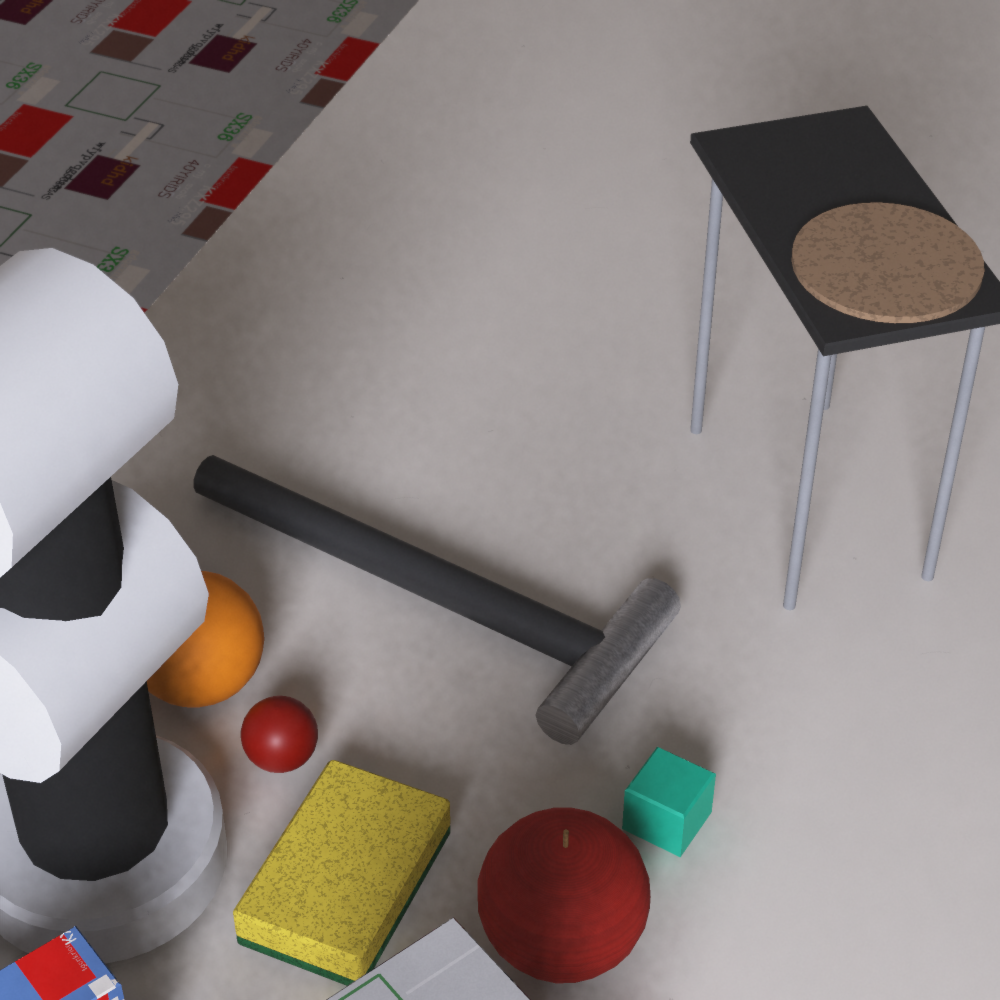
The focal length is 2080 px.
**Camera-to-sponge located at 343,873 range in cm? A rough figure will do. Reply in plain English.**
100 cm from the camera.

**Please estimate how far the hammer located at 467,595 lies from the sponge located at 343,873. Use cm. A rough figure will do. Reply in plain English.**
20 cm or so.

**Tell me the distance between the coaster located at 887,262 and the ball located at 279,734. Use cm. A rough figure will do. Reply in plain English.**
About 39 cm apart.

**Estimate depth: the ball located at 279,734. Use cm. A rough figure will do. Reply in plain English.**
The ball located at 279,734 sits about 105 cm away.

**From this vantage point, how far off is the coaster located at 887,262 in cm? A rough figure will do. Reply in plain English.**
Looks like 106 cm.

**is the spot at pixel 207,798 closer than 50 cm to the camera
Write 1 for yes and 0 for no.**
0

